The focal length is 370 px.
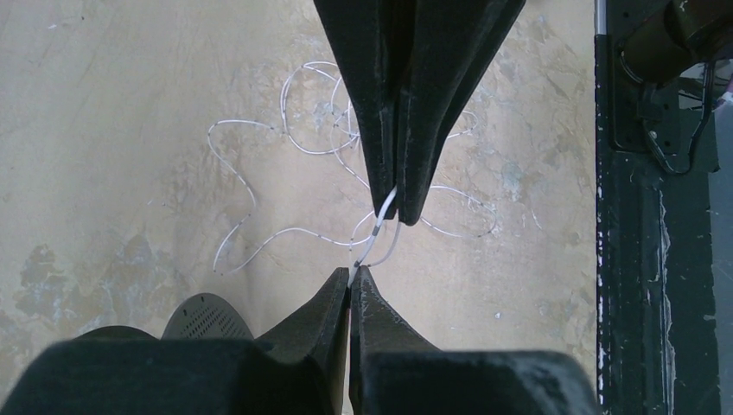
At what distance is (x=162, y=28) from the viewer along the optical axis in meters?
0.372

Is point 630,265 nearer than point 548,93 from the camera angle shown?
Yes

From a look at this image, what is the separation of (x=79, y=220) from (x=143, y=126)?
10.3 centimetres

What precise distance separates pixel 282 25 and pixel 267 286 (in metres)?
0.264

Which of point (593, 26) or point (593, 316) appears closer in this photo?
point (593, 316)

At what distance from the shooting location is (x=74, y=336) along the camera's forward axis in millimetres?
320

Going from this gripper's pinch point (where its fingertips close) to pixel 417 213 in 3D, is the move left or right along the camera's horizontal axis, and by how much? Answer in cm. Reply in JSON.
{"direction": "right", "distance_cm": 2.2}

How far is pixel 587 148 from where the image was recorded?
38.0cm

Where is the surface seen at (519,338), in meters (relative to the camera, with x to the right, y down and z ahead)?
(0.137, 0.119, 0.344)

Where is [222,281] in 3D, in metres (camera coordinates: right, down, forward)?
(-0.135, 0.064, 0.336)

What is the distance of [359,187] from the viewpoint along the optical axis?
0.358 metres

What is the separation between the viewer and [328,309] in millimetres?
96

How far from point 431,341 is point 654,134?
30.4cm

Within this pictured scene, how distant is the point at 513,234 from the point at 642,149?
16.4 centimetres

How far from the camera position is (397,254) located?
0.350m

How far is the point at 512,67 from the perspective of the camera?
390mm

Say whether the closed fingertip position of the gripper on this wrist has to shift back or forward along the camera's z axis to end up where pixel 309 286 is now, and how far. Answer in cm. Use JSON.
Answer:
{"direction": "forward", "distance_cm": 19.2}

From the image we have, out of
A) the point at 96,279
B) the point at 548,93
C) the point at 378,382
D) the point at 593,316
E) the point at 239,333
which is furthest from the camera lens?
the point at 548,93

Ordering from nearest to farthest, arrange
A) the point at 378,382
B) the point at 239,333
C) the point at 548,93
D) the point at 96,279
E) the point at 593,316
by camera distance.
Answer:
the point at 378,382 < the point at 239,333 < the point at 96,279 < the point at 593,316 < the point at 548,93

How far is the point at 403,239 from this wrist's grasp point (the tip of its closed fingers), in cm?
20.8

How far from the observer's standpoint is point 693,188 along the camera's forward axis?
0.371 m

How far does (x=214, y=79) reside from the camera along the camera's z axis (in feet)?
1.205

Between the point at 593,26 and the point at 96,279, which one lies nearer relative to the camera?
the point at 96,279

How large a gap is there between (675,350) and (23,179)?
62.6 centimetres

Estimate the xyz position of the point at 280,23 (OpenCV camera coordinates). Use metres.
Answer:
(-0.094, -0.194, 0.381)

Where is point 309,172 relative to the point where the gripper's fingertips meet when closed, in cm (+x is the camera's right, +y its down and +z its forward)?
(-5.2, -6.2, 21.0)

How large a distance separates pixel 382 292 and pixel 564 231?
190mm
